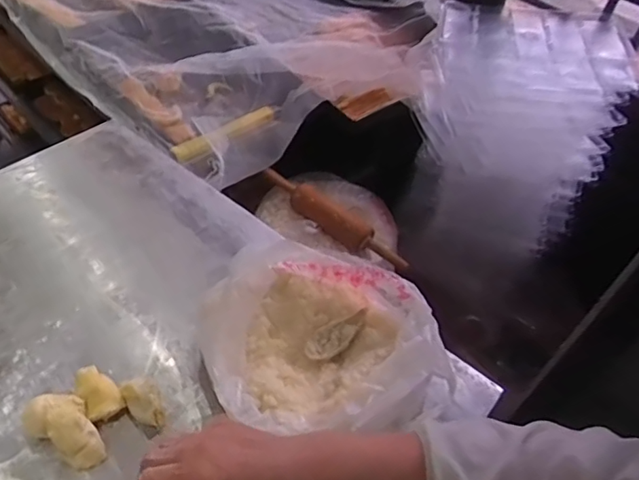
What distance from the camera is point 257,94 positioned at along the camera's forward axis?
1.02 metres

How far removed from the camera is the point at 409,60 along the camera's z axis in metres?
1.12

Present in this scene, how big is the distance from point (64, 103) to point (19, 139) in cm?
50.1

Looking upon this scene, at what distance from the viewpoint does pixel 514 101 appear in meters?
0.87

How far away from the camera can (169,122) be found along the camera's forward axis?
1.00 meters

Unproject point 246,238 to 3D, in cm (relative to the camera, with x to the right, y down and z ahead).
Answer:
(-11.3, -0.1, 80.5)

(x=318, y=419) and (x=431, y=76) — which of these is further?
(x=431, y=76)

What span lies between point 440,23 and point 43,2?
92.1 cm

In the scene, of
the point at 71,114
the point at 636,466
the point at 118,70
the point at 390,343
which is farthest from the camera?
the point at 71,114

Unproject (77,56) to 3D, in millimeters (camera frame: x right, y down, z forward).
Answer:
(-529, -401, 1116)

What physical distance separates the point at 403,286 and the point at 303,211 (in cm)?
41.4

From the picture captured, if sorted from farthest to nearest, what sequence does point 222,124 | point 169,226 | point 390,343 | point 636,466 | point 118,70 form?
point 118,70
point 222,124
point 169,226
point 390,343
point 636,466

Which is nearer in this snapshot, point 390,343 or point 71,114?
point 390,343

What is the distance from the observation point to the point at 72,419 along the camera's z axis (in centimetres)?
53.2

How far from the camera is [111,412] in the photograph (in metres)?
0.57

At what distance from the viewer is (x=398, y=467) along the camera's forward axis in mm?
402

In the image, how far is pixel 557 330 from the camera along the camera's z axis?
3.640 feet

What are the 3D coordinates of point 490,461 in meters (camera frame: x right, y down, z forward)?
(0.128, 0.167, 0.408)

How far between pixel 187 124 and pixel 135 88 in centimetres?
16.8

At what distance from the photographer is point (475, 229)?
1032 mm

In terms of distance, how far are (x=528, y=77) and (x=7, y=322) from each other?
84.6 centimetres

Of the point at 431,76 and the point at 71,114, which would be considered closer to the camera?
the point at 431,76

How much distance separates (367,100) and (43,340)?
755 millimetres
